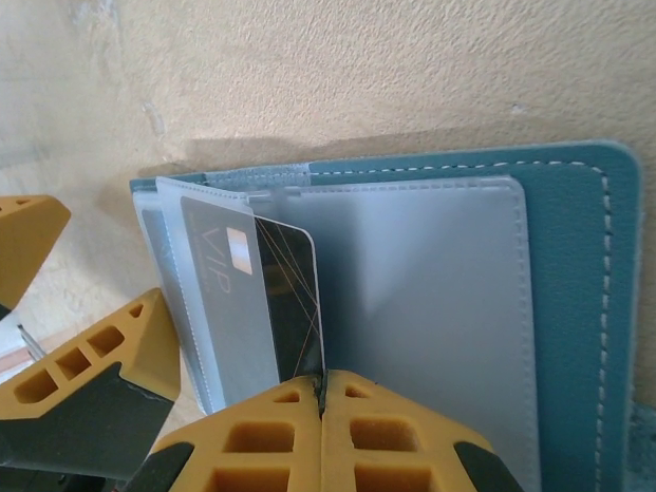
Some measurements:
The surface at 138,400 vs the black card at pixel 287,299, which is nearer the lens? black card at pixel 287,299
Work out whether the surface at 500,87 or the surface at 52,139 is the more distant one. surface at 52,139
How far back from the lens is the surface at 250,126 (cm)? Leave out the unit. 10.7
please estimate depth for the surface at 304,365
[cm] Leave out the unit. 10.2
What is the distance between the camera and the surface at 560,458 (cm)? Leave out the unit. 7.2
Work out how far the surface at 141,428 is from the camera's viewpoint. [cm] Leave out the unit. 14.7
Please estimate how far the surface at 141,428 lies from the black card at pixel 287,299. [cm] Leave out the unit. 9.0
